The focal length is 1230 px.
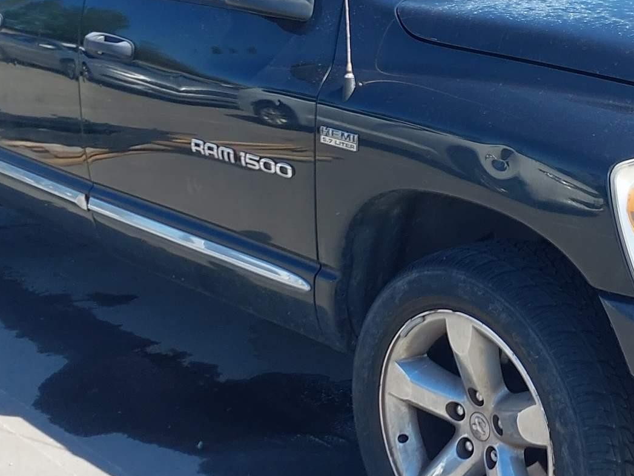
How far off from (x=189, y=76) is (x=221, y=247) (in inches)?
20.0

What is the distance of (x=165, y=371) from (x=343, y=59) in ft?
6.11

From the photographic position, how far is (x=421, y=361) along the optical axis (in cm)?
309

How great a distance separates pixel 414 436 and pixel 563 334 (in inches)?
25.3

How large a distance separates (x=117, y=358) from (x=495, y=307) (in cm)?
239

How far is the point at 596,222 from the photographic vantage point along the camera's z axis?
2.51 metres

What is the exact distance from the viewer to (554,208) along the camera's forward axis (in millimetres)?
2595

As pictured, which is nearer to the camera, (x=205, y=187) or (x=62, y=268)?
(x=205, y=187)

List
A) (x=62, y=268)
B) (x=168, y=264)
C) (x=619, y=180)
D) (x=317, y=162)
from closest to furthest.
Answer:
(x=619, y=180) < (x=317, y=162) < (x=168, y=264) < (x=62, y=268)

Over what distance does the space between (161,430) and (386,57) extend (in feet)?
5.49

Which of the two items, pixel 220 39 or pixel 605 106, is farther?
pixel 220 39

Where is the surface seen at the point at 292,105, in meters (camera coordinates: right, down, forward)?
(-0.06, -0.35, 3.28)

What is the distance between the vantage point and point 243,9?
136 inches

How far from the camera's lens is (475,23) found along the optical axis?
2941mm

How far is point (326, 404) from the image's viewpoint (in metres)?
4.31

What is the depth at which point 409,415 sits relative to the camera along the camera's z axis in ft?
10.3

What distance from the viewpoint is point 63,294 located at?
18.4ft

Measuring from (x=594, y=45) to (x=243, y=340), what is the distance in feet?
8.38

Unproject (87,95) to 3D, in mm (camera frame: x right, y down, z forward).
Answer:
(-739, -465, 4118)

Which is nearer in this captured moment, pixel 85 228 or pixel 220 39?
pixel 220 39

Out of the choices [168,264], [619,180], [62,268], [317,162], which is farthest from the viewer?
[62,268]

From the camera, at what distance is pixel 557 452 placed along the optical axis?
2692 millimetres

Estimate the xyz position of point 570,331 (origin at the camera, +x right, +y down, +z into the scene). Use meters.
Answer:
(0.55, 0.21, 2.67)
